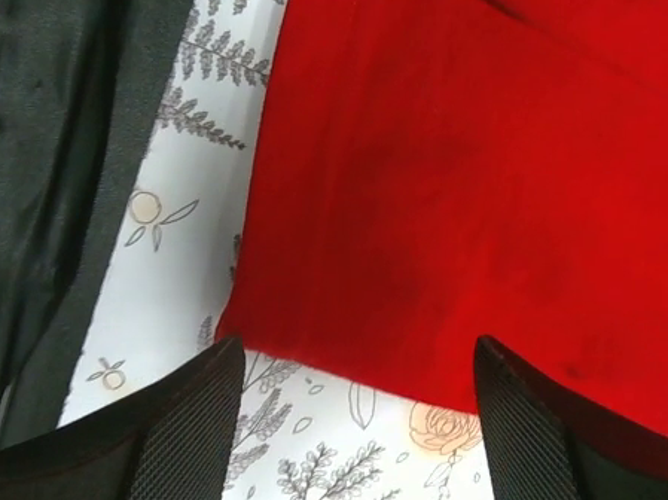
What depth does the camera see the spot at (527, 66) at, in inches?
Estimated at 6.2 in.
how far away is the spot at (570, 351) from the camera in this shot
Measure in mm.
Looks like 183 mm.
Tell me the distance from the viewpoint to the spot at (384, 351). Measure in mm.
Somewhere near 175 mm.
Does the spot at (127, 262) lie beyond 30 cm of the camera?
no
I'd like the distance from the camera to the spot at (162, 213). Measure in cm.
About 15.9 cm.
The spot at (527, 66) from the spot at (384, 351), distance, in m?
About 0.090 m, straight-line.
